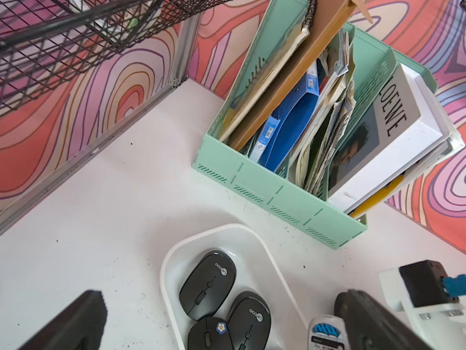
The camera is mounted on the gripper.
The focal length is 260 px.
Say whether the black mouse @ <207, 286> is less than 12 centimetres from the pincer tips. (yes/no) No.
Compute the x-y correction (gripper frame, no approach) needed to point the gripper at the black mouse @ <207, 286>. Left 2.0 centimetres, down 21.2 centimetres.
